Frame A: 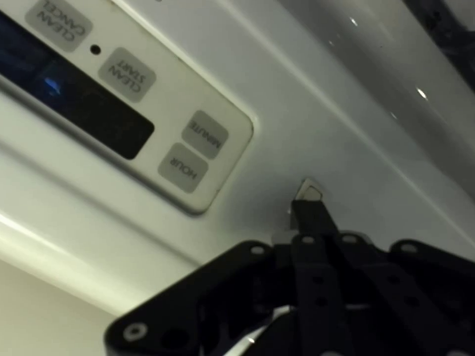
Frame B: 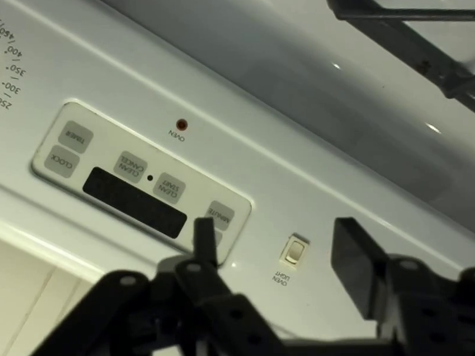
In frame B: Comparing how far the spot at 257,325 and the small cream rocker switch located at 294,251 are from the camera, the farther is the small cream rocker switch located at 294,251.
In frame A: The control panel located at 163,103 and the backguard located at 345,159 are 100 mm apart.
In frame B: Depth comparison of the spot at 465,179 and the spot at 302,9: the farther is the spot at 465,179.
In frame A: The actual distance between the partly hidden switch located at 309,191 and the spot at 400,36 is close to 183 mm.
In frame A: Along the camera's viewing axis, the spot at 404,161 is 215 mm out.
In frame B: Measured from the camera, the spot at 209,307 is 98 mm away.
